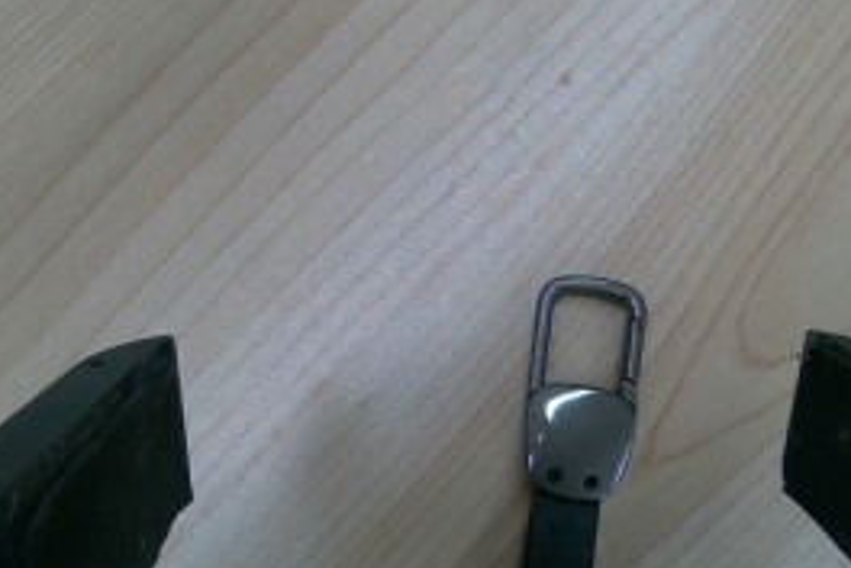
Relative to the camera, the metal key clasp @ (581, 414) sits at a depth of 0.134 m.
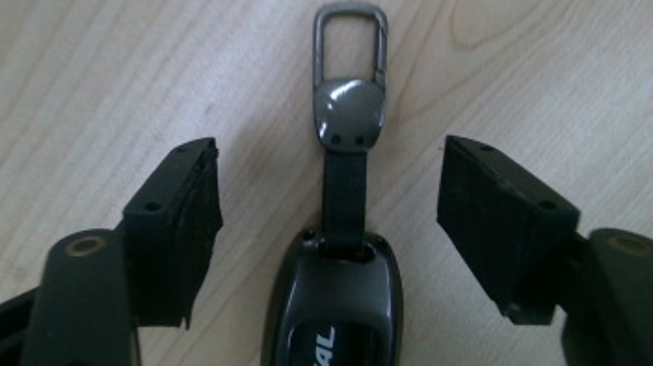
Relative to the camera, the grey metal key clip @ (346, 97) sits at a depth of 0.117 m.
